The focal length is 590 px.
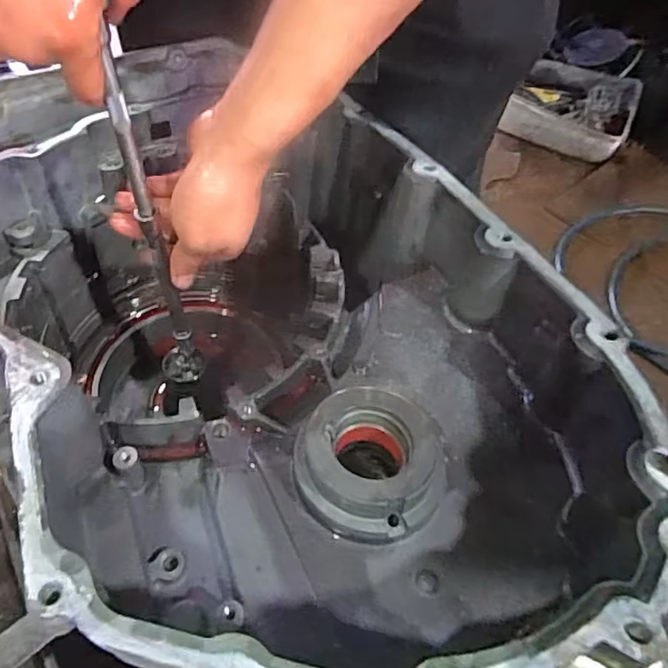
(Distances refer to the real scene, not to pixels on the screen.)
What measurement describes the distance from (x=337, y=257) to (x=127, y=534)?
250 mm

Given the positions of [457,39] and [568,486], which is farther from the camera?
[457,39]

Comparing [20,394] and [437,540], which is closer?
[20,394]

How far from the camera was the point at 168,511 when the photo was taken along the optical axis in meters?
0.351

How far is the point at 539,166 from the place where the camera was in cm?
135.8

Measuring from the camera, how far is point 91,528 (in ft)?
1.057

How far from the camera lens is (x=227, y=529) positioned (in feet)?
1.096

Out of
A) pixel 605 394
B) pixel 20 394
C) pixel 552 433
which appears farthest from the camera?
pixel 552 433

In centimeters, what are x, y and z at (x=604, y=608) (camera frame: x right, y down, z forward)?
(9.5, 9.8, 24.7)

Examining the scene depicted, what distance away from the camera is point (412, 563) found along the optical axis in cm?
32.3

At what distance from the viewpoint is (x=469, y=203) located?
15.81 inches

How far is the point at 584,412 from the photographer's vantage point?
0.340 meters

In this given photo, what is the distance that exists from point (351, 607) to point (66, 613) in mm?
140

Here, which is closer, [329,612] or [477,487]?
[329,612]

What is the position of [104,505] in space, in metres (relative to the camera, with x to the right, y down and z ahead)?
(-0.133, 0.097, 0.332)

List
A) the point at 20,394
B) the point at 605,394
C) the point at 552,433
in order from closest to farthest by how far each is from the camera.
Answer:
the point at 20,394 < the point at 605,394 < the point at 552,433

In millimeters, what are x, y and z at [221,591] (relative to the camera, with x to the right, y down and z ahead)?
(-63, 134, 324)

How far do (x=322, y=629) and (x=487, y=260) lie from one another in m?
0.229

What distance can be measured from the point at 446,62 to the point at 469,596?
32.8cm

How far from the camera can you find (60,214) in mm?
474

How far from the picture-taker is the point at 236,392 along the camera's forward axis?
381 mm

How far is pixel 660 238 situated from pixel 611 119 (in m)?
0.284

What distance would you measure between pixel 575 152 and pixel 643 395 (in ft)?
3.874
